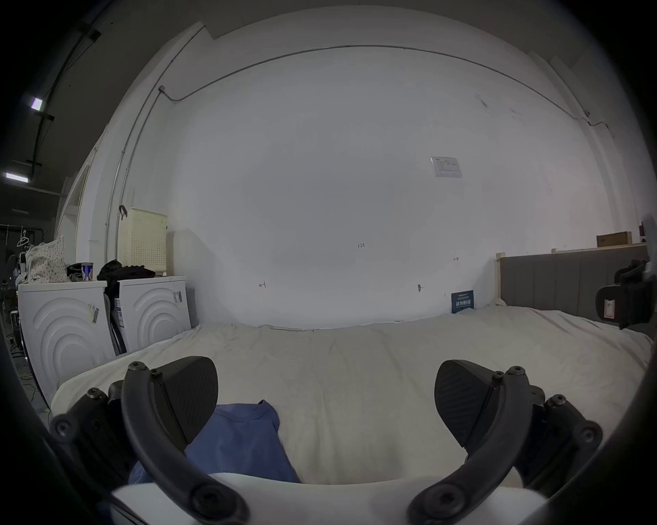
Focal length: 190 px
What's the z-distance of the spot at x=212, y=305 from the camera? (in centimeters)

about 126.9 centimeters

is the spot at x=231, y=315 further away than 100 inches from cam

no

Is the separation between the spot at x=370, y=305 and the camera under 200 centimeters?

yes

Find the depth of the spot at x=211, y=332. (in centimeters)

about 92.8 centimeters

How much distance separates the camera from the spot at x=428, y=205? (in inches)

about 43.5 inches

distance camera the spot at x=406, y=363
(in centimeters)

about 53.9 centimeters

